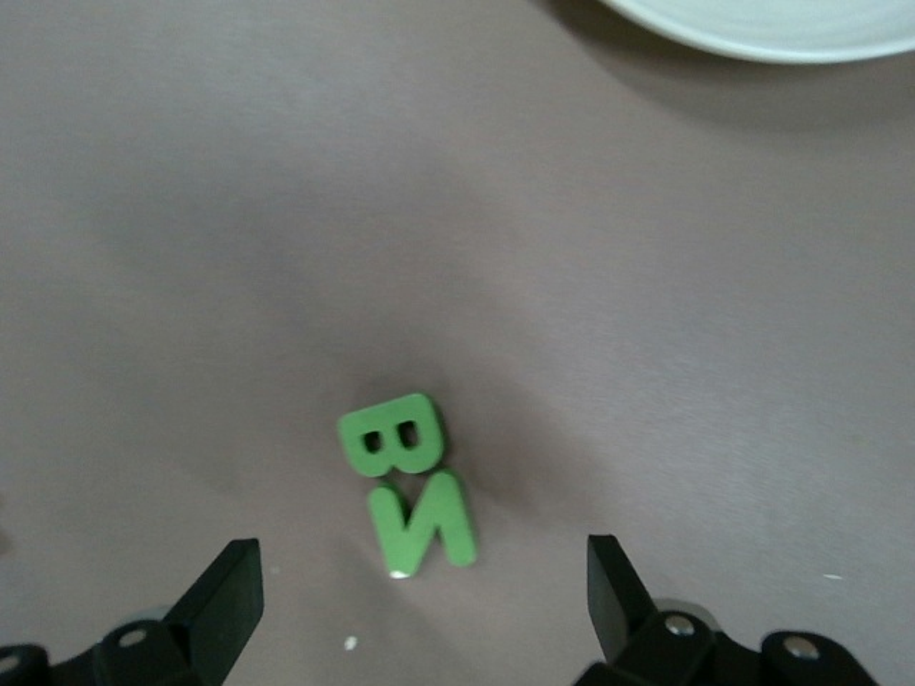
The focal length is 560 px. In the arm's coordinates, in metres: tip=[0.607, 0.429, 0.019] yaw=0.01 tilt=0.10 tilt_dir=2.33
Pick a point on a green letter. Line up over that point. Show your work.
Green letter: at (439, 510)
Spot straight below the gripper: (429, 528)
Error right in the image ≈ 0.003 m
Error up in the image ≈ 0.006 m
Image right, in the arm's axes = (cos(yaw), sin(yaw)) = (cos(0.01), sin(0.01)) = (1.000, 0.010)
Image up, in the arm's axes = (-sin(yaw), cos(yaw)) = (-0.010, 1.000)
Move = error right * image right + error up * image up = 0.003 * (1.000, 0.010) + 0.006 * (-0.010, 1.000) = (0.003, 0.006) m
Target = tip + move = (0.607, 0.429) + (0.003, 0.006) = (0.610, 0.435) m
Distance to move = sqrt(0.003^2 + 0.006^2) = 0.007 m
Already lined up (within 0.02 m)? 0.007 < 0.02, so yes
